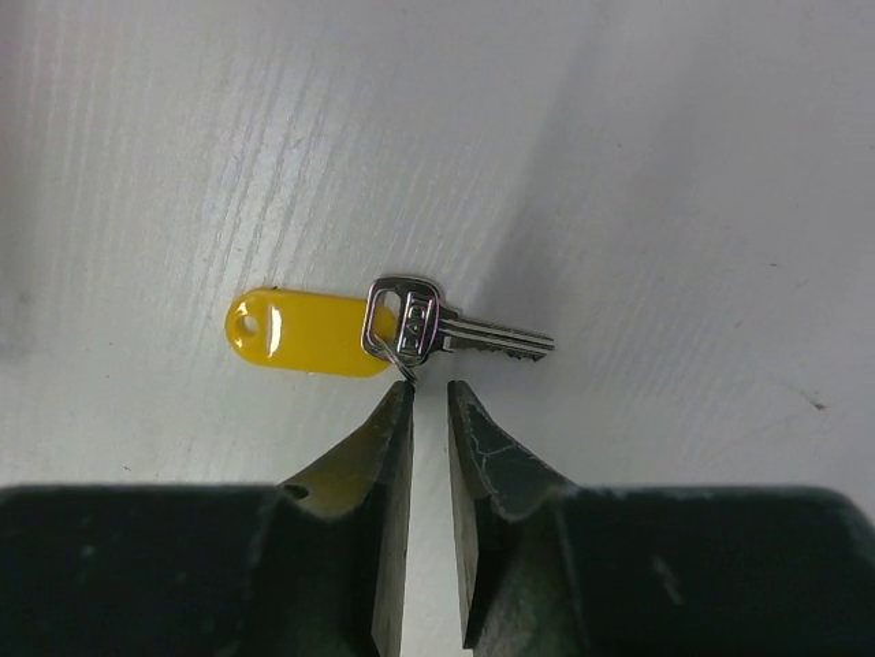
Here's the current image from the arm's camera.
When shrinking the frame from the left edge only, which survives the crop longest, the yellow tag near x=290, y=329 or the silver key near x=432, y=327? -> the silver key
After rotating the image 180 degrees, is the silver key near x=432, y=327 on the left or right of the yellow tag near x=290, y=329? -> left
